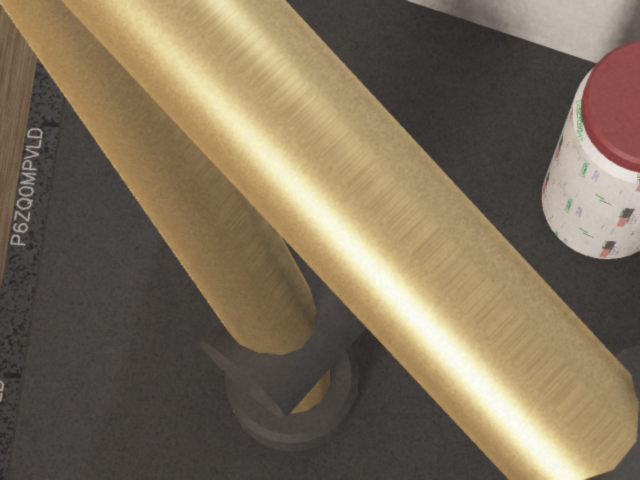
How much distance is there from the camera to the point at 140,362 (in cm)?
82.7

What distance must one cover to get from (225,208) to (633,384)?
23.2cm

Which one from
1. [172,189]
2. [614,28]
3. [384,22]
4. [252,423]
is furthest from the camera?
[384,22]

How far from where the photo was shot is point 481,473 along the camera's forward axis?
804 millimetres

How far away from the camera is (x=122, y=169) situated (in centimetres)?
53.7

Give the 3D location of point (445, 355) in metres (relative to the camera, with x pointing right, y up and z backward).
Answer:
(0.032, -0.029, -0.363)

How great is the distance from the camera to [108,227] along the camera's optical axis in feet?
2.799

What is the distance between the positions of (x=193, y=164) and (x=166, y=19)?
184 millimetres

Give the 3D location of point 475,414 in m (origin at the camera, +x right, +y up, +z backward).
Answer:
(0.040, -0.044, -0.368)

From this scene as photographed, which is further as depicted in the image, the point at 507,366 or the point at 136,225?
the point at 136,225

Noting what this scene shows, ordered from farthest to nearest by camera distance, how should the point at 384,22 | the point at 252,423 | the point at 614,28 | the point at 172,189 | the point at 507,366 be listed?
1. the point at 384,22
2. the point at 614,28
3. the point at 252,423
4. the point at 172,189
5. the point at 507,366

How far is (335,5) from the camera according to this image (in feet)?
2.935

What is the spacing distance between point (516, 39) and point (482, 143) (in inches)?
2.83

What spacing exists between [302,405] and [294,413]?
0.017 meters

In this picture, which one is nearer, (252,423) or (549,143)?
(252,423)

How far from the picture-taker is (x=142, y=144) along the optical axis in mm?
516

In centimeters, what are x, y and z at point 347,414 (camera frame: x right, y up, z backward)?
(1.5, -9.5, -78.9)

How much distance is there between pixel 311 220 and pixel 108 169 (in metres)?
0.519

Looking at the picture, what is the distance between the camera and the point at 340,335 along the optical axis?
0.686m

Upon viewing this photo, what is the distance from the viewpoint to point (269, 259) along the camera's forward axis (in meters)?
0.614

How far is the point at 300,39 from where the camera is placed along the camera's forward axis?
0.363 metres
